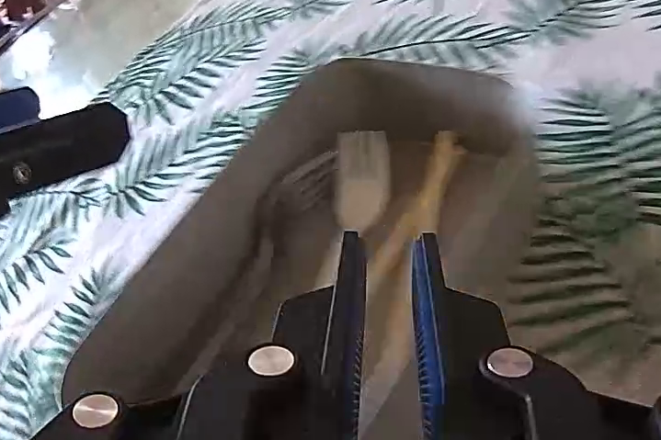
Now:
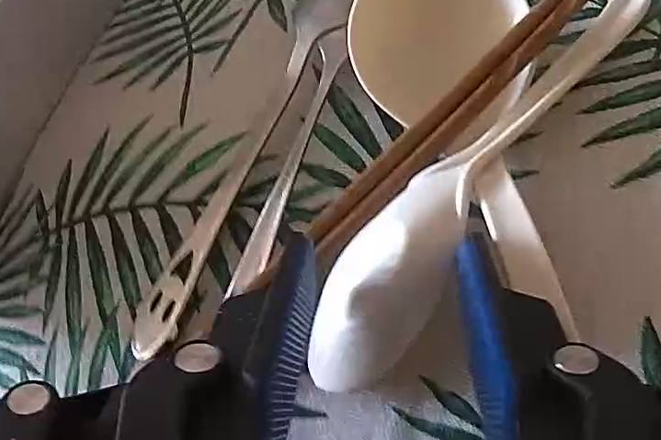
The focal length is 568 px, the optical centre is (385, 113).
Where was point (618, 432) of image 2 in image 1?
on the gripper
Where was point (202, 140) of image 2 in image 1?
out of view
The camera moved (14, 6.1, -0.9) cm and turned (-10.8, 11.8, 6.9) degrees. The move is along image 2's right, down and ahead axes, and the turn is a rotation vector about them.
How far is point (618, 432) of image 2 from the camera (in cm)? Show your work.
Same point in image 1: it moves with the camera, so can't triangulate
Depth ≈ 6.1 cm
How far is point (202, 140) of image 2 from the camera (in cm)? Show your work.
Same point in image 1: out of view, so can't triangulate
Depth ≈ 18.7 cm
